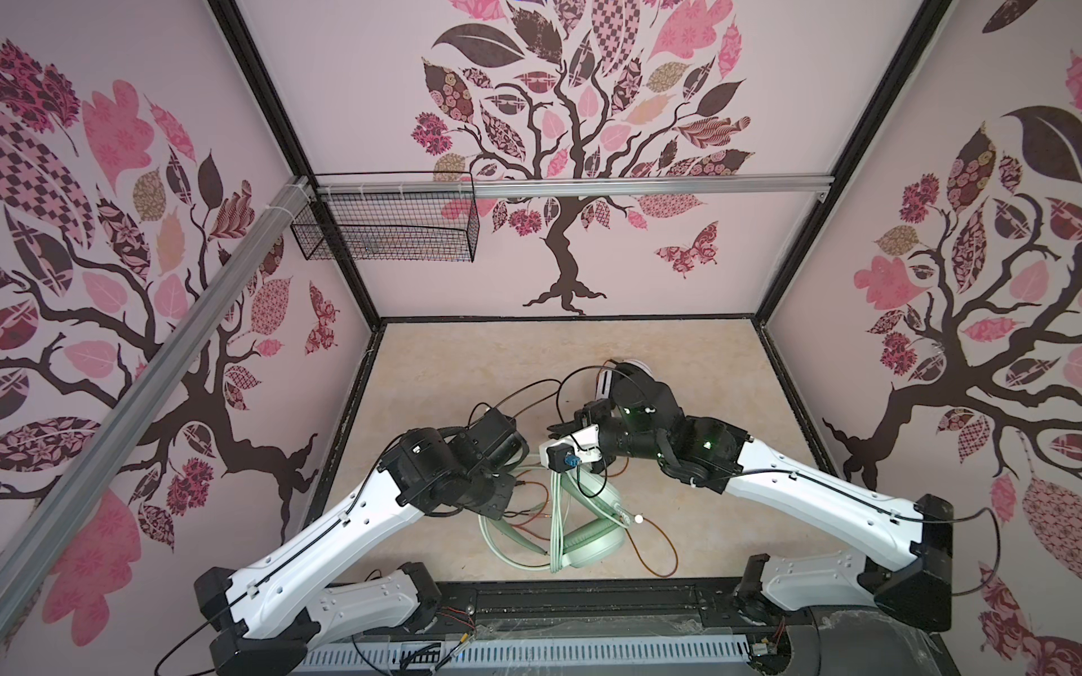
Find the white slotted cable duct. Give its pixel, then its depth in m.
(390, 656), 0.715 m
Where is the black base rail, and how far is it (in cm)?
(672, 605), 77.4 cm
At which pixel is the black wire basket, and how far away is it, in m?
(377, 209), 0.945 m
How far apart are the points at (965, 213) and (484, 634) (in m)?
1.081
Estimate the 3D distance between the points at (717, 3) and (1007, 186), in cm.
53.9
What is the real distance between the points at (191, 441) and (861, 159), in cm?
137.4
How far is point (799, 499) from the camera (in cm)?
45.1
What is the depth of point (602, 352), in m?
1.159
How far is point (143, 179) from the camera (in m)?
0.563
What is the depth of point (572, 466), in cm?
53.3
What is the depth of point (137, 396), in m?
0.534
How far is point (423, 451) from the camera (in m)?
0.449
